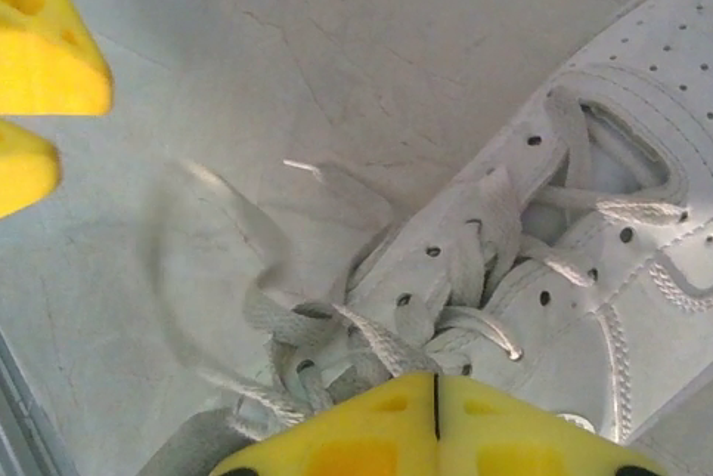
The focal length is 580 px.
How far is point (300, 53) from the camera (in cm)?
27.4
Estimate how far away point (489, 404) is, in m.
0.080
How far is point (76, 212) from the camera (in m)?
0.316
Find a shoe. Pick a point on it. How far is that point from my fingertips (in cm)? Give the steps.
Where the fingertips would meet: at (436, 407), depth ≈ 9.3 cm
Shoe: at (667, 189), depth ≈ 13.7 cm
Forward = object depth - fingertip depth = 13.7 - 9.3 = 4.4 cm
Right of the fingertips ≈ 5.6 cm
Down from the fingertips ≈ -3.5 cm
Distance = √(forward² + right² + down²) = √(4.4² + 5.6² + (-3.5)²) = 7.9 cm
